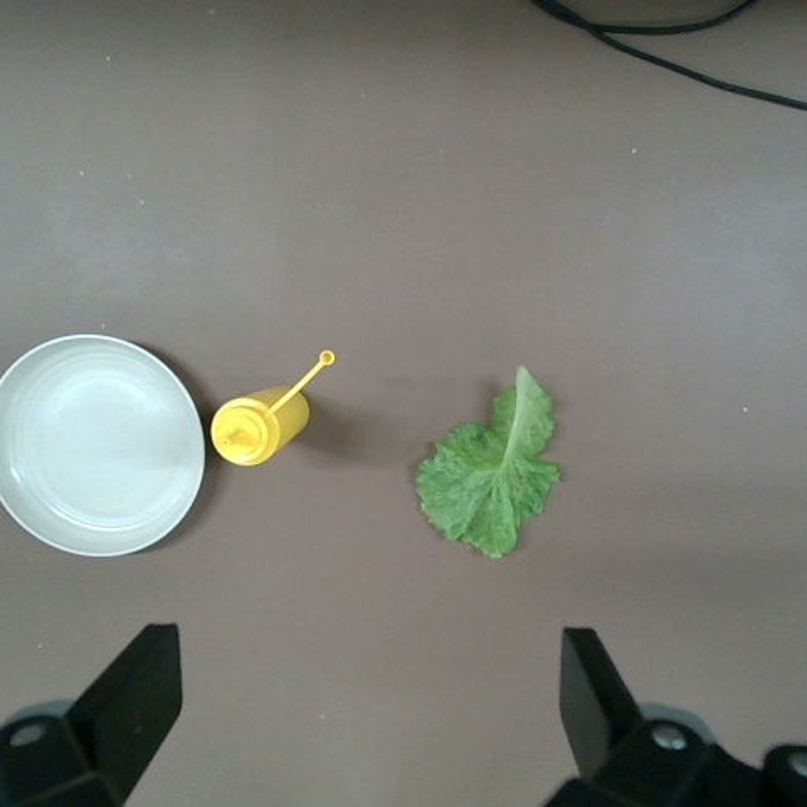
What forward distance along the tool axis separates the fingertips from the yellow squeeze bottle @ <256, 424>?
28 centimetres
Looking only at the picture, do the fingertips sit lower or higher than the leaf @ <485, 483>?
lower
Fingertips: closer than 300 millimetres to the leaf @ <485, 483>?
no
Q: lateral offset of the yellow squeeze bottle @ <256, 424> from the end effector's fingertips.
left: 10 centimetres
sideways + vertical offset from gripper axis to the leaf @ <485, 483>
right: 7 centimetres / down: 6 centimetres
